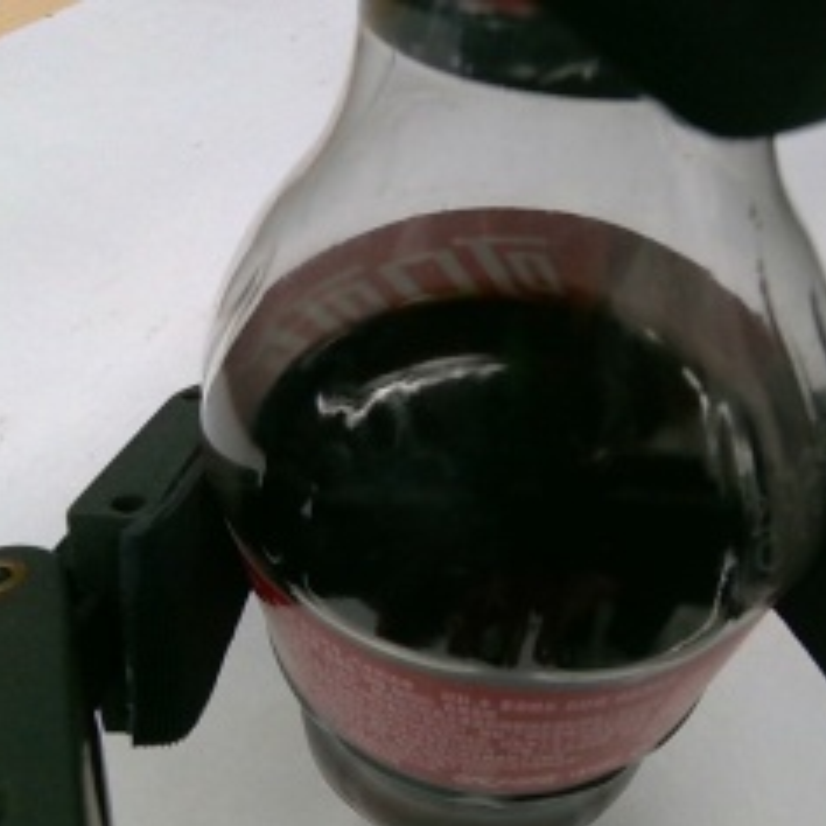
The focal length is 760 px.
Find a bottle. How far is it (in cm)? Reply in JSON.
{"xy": [530, 376], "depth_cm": 6.2}
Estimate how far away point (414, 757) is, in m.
0.082
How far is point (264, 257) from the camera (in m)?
0.074
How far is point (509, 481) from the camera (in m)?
0.063
